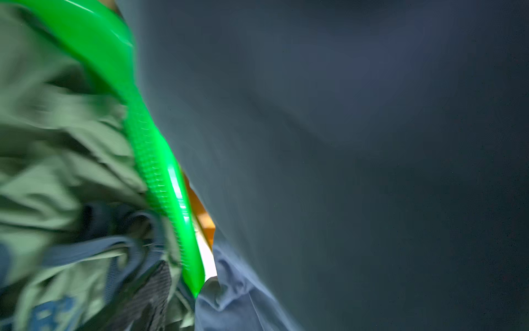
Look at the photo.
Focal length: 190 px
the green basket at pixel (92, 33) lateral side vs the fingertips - left
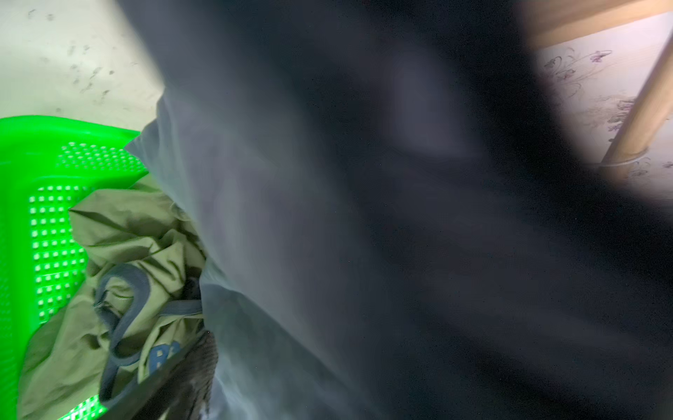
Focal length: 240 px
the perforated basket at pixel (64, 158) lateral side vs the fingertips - left
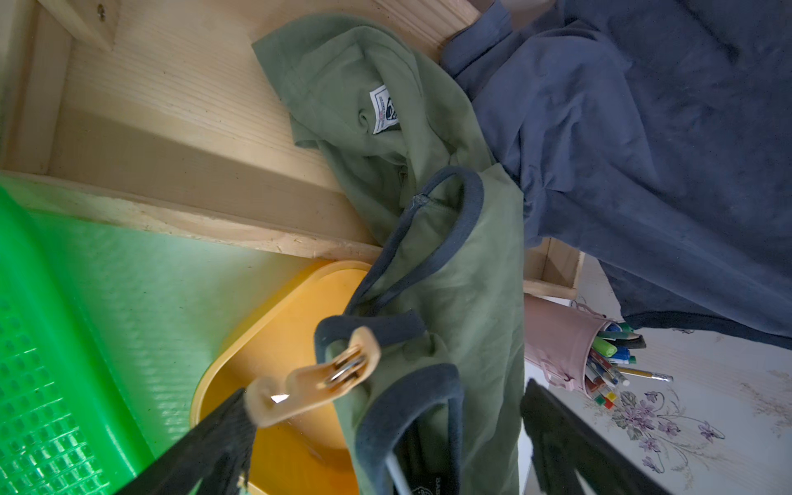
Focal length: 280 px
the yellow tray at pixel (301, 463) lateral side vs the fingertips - left
